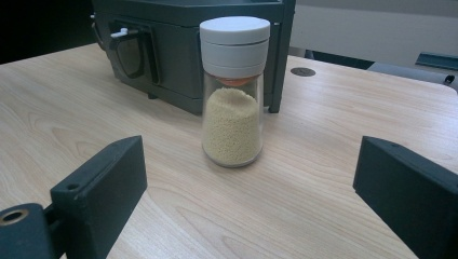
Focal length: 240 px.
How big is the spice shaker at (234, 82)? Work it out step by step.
Physical size ≈ 15.0 cm
Edge pixels: (234, 16), (234, 166)
Size in pixels = 166 - 16 = 150 px
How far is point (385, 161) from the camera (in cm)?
8.3
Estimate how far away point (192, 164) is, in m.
0.27
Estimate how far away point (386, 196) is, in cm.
8.5
